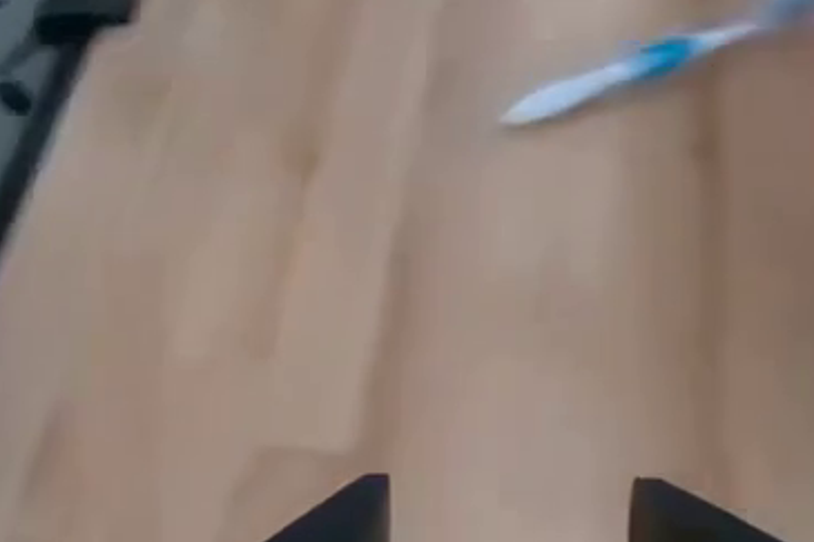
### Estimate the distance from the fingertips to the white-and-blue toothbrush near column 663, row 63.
About 0.283 m.

